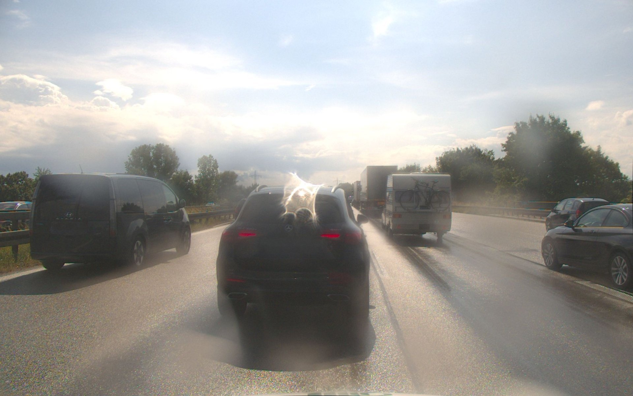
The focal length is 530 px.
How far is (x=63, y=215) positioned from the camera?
1001 centimetres

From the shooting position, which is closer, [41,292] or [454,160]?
[41,292]

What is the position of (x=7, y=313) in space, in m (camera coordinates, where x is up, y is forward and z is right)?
(-1.48, 6.95, -4.10)

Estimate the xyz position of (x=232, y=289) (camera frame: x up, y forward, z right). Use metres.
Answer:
(-1.00, 5.87, -0.98)

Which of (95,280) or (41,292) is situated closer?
(41,292)

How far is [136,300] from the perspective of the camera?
784 centimetres

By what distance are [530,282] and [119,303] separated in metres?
7.12

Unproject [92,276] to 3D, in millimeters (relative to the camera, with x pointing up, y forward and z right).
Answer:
(-1490, 10203, -4402)

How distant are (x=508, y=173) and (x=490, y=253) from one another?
48.5m

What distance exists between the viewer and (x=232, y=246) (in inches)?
232

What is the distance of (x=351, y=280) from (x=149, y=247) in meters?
7.33

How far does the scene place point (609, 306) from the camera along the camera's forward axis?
25.1 ft

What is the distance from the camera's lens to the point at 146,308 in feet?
24.2

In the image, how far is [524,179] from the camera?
178ft

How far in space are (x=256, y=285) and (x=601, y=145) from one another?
5204 cm

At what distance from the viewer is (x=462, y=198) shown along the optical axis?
2990 inches

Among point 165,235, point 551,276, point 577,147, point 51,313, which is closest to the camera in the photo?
point 51,313

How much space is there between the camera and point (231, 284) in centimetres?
583

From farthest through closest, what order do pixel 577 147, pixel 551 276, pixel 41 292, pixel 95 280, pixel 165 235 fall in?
pixel 577 147 > pixel 165 235 > pixel 551 276 > pixel 95 280 > pixel 41 292

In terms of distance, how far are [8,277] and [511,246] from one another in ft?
46.7

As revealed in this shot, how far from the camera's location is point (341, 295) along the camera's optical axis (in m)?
5.81

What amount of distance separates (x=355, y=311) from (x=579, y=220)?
6.98 metres

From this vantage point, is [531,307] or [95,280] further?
[95,280]
